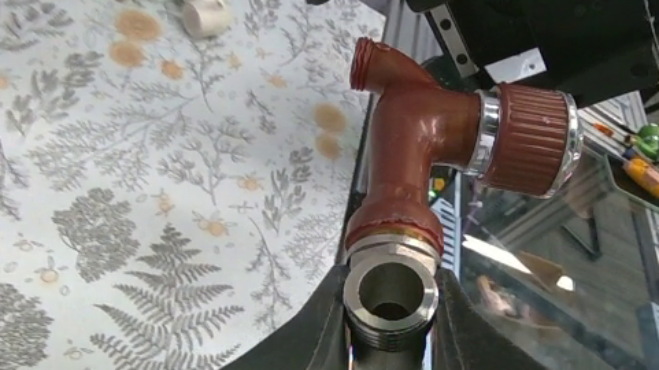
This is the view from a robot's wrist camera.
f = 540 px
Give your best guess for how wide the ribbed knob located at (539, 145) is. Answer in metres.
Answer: I'd say 0.028 m.
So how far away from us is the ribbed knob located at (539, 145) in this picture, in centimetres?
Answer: Roughly 17.2 cm from the viewpoint.
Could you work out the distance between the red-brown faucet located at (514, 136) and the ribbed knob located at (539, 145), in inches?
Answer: It comes to 0.3 in.
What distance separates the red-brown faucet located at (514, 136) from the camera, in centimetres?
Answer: Approximately 17.1 cm.
